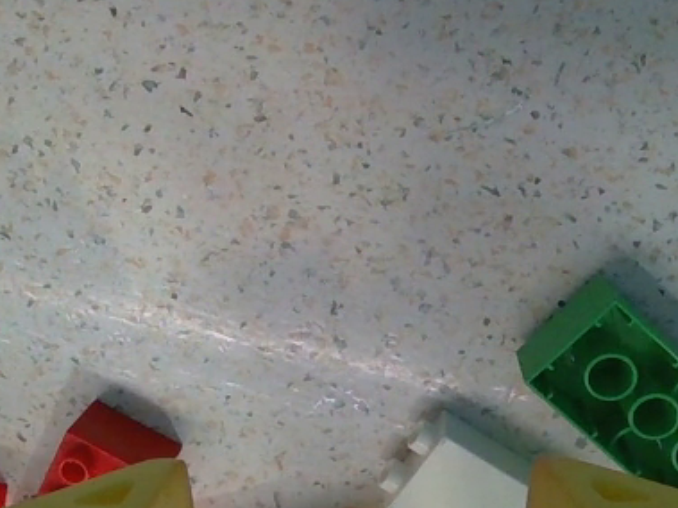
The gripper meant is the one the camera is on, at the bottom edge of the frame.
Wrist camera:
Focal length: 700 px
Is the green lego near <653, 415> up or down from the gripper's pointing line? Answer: Down.
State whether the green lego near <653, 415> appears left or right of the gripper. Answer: Right.
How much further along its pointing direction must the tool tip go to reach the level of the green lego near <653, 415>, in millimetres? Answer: 75 mm.
